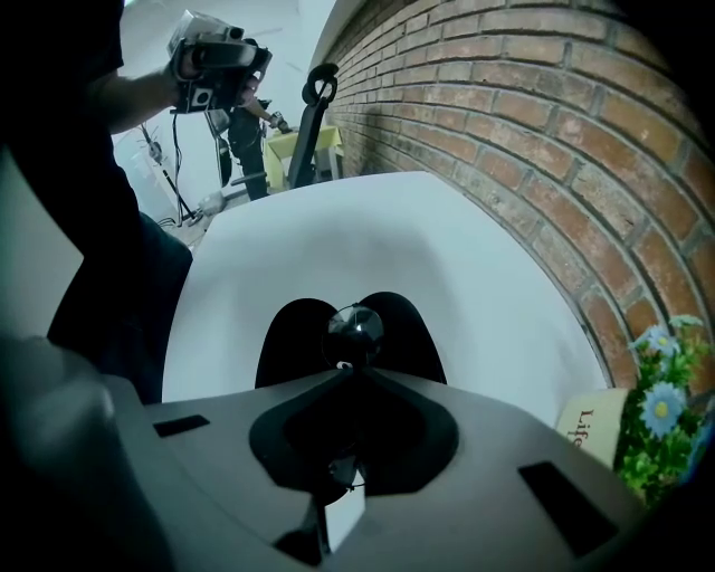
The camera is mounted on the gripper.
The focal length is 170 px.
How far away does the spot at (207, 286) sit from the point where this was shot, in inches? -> about 8.6 inches
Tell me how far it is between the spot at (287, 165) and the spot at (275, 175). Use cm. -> about 16.0 centimetres
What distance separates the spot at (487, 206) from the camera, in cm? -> about 28.5 centimetres
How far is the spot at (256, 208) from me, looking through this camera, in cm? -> about 33.7 centimetres
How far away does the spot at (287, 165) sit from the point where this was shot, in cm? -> about 123.7 centimetres
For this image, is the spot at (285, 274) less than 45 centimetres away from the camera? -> yes
